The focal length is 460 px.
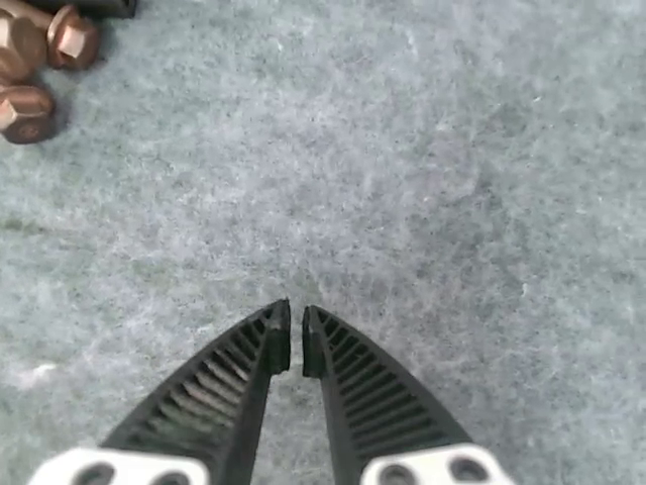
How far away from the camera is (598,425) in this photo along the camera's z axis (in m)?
0.143

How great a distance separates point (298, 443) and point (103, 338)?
6.7 centimetres

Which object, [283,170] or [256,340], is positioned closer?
[256,340]

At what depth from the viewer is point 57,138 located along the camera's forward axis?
15.1 centimetres

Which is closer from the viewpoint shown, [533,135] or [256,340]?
[256,340]

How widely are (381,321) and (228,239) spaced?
0.183ft

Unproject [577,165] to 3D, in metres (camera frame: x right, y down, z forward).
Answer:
(0.088, -0.025, 0.156)

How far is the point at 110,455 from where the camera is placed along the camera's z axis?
74mm

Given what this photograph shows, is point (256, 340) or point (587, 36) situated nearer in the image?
point (256, 340)

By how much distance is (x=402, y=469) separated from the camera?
74 millimetres

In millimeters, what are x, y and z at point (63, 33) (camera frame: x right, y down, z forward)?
(-83, -66, 147)

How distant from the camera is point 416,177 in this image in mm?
153

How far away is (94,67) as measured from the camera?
0.155 meters

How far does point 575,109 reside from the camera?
0.523ft

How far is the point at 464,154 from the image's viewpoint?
6.11 inches

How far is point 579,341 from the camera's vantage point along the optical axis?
0.147 m

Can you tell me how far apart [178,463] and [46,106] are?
0.414ft

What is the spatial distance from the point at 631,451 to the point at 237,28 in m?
0.190

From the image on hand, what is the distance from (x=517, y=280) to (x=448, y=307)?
25mm

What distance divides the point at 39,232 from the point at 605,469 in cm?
19.3

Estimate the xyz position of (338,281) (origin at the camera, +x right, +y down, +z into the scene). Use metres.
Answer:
(0.006, 0.014, 0.147)
